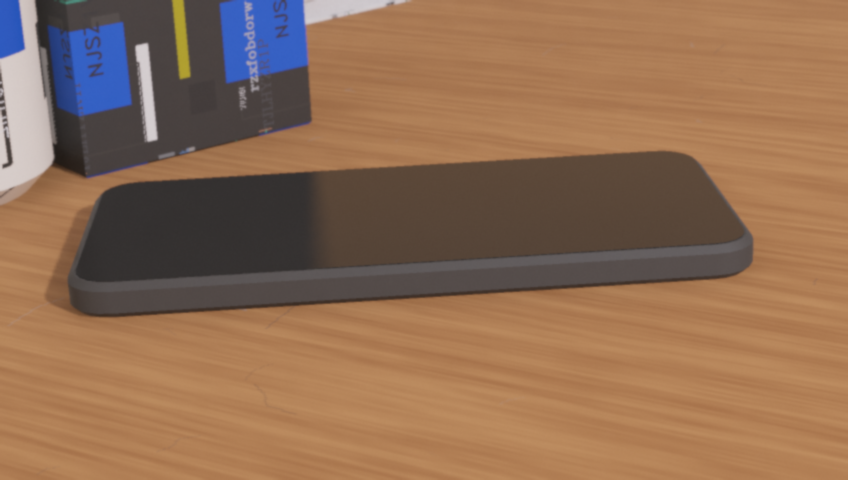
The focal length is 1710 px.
> What distance separates the phone at column 404, row 234 from the camera (cm)?
Approximately 38.4 centimetres.
> Given point column 377, row 157 and point column 480, row 325, return the one closer to the camera.
Going with point column 480, row 325.
> So how far away from us is point column 262, row 88 in this picture (cm)?
I'd estimate 48.8 centimetres.
> Camera distance of point column 828, row 65 (cm)?
It's 54.0 centimetres away.
> Measure how much further back point column 202, row 170 is relative to point column 487, row 348. Report lengths in cm.
12.0 centimetres, approximately.
> How far from the camera would you say point column 54, row 146 is (cm)?
Roughly 47.1 centimetres from the viewpoint.
> How distant is the phone at column 404, row 234 from point column 262, row 88 (cm)?
Roughly 11.9 centimetres in a straight line.
